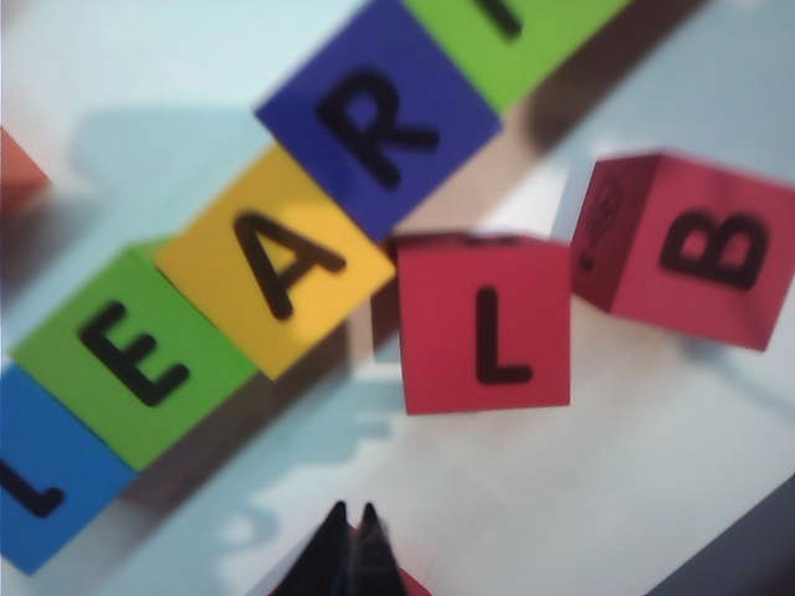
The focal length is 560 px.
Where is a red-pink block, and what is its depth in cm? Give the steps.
Pixel: (485, 301)
Edge pixels: (401, 325), (569, 318)
Span in the image = sqrt((569 - 401)**2 + (325 - 318)**2) = 168 px
True span ~ 4.9 cm
Distance = focal length * true span / span in the image = 560 * 4.9 / 168 = 16.3 cm
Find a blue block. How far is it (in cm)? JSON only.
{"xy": [59, 468], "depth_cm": 16.8}
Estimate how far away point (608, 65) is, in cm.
20.3
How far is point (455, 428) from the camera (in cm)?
22.7
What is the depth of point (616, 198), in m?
0.183
